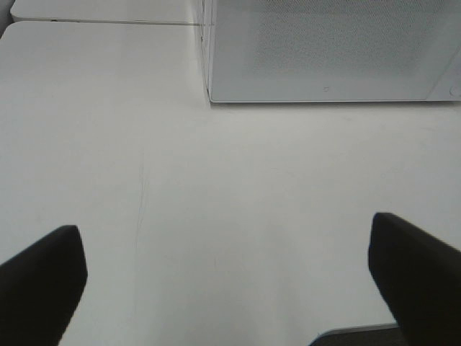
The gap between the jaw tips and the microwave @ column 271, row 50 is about 15.6in.
